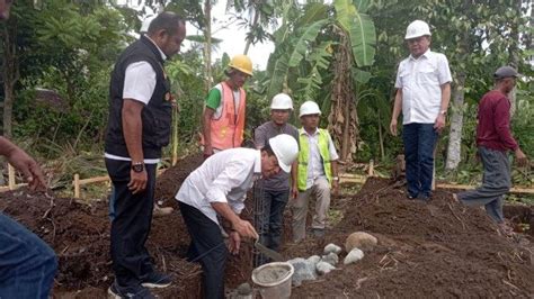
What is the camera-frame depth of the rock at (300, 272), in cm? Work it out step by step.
Edges: (294, 258), (299, 285)
Physical size across the line of sight ≈ 22.4 cm
Apparent size = √((299 − 294)² + (285 − 258)²) = 27 px
Focal length ≈ 540 px
Distance = focal length × physical size / apparent size = 540 × 22.4 / 27 = 448.0 cm
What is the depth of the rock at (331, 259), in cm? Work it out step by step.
Edges: (322, 255), (338, 263)
Physical size across the line of sight ≈ 15.1 cm
Apparent size = √((338 − 322)² + (263 − 255)²) = 18 px
Distance = focal length × physical size / apparent size = 540 × 15.1 / 18 = 453.0 cm
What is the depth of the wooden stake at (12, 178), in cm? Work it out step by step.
Edges: (10, 164), (11, 190)
Physical size across the line of sight ≈ 34.5 cm
Apparent size = √((11 − 10)² + (190 − 164)²) = 26 px
Distance = focal length × physical size / apparent size = 540 × 34.5 / 26 = 716.5 cm
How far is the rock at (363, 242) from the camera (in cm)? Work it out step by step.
Edges: (344, 241), (377, 240)
Physical size across the line of sight ≈ 28.7 cm
Apparent size = √((377 − 344)² + (241 − 240)²) = 33 px
Distance = focal length × physical size / apparent size = 540 × 28.7 / 33 = 469.6 cm
